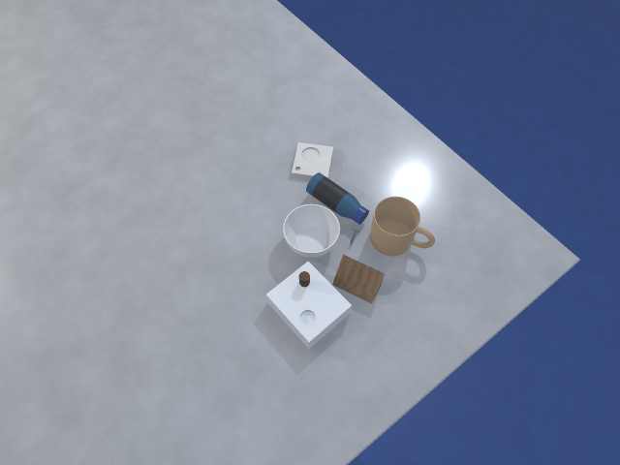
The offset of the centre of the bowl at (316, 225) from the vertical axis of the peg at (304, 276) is 4 inches.
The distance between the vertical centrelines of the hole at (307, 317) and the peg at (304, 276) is 2 inches.
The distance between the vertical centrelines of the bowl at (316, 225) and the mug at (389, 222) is 5 inches.
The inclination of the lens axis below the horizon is 60 deg.
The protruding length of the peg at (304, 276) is 1 inch.
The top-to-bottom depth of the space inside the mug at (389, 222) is 3 inches.
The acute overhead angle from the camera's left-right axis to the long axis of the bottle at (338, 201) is 40 deg.
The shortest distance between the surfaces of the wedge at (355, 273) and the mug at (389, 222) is 2 inches.
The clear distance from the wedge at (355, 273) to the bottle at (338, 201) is 3 inches.
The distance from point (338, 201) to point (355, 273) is 5 inches.
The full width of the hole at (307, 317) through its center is 1 inch.
